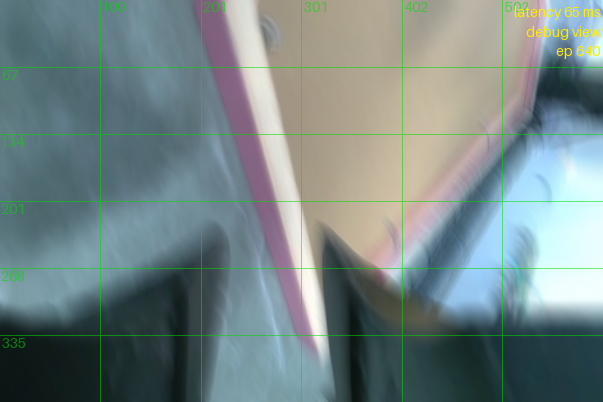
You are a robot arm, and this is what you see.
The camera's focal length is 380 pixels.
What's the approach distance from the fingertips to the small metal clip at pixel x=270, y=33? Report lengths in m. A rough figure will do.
0.08

